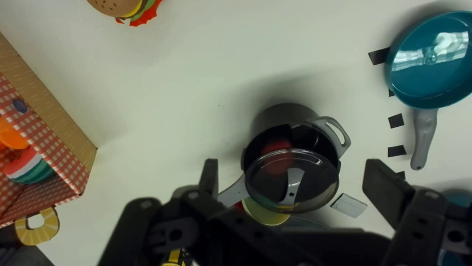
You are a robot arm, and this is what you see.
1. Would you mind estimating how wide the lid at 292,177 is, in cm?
11.2 cm.
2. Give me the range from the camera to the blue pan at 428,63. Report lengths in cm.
33.8 cm.
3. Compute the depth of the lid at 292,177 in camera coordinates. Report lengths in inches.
12.2 in.
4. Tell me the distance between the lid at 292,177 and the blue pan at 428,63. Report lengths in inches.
8.9 in.
